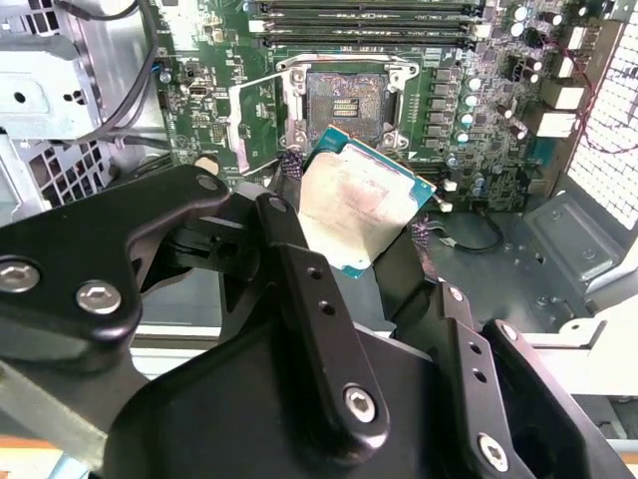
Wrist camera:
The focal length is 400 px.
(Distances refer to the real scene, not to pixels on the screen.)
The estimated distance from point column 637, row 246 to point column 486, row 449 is 20.9cm.
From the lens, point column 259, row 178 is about 33.7cm away.
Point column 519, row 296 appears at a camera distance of 26.2cm.
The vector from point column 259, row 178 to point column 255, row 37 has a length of 10.9cm.
